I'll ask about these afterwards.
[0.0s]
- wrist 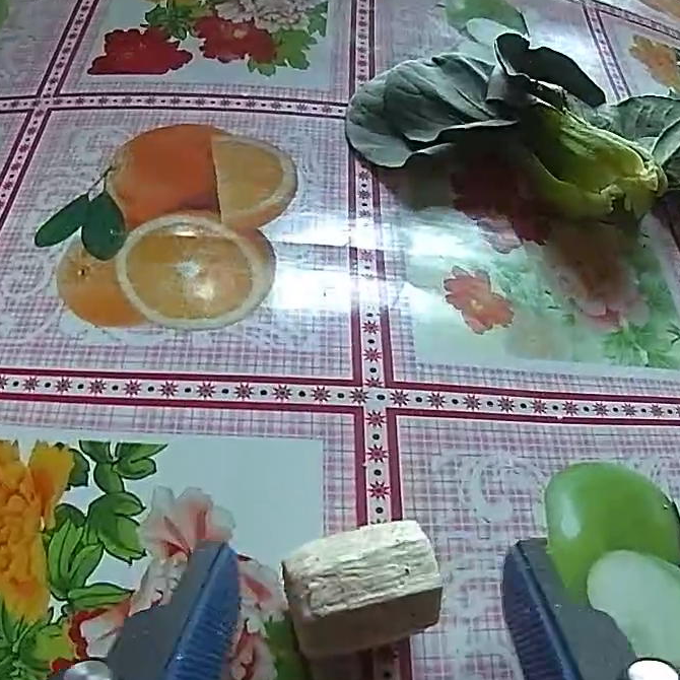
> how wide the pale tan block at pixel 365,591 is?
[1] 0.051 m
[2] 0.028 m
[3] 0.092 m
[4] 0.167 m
[2]
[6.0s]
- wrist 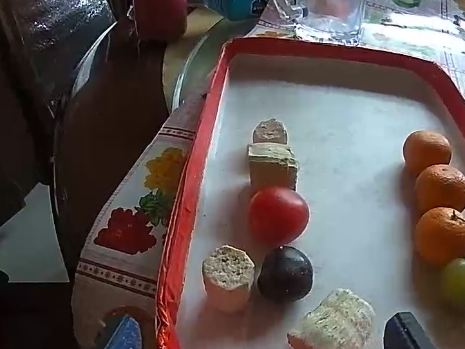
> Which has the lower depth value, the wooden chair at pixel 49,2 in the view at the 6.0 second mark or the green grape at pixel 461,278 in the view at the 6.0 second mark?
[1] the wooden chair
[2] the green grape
[2]
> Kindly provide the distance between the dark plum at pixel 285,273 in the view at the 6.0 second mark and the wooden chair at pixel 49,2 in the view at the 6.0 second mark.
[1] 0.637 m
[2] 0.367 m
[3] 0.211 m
[1]
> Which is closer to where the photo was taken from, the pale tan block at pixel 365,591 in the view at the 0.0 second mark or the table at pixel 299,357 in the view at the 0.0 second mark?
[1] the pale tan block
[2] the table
[1]
